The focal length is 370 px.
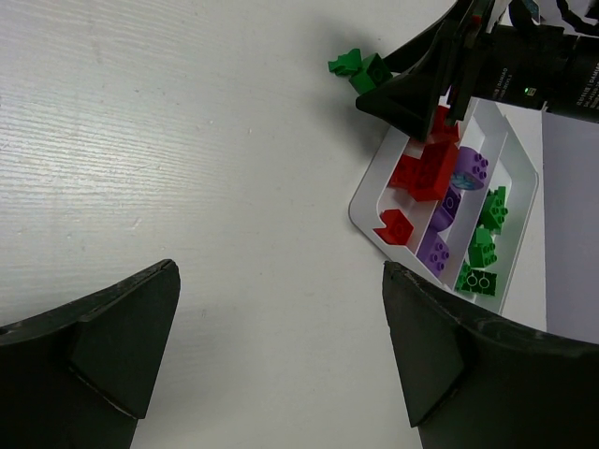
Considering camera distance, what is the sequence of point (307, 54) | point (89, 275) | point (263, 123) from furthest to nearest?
point (307, 54) → point (263, 123) → point (89, 275)

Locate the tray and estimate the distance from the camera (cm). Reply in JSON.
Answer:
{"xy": [365, 202], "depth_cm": 35.8}

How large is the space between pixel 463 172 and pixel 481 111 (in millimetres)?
126

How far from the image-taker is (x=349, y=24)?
1.243 ft

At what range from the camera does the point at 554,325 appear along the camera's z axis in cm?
68.3

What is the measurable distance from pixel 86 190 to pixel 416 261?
11.96 inches

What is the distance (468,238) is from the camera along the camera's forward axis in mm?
445

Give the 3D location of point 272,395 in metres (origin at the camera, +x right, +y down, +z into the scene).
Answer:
(-0.017, 0.145, 0.317)

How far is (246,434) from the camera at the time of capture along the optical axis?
301 mm

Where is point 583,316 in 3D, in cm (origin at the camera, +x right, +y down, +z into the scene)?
(52.2, 15.9, 65.1)

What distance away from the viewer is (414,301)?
0.358ft

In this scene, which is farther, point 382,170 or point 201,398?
point 382,170

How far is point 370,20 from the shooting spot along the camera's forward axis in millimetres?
398

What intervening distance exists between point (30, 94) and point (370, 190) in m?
0.279

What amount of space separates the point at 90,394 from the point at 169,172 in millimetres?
204

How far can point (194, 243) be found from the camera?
0.914 ft

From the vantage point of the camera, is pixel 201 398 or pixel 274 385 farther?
pixel 274 385

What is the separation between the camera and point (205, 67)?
0.937 feet
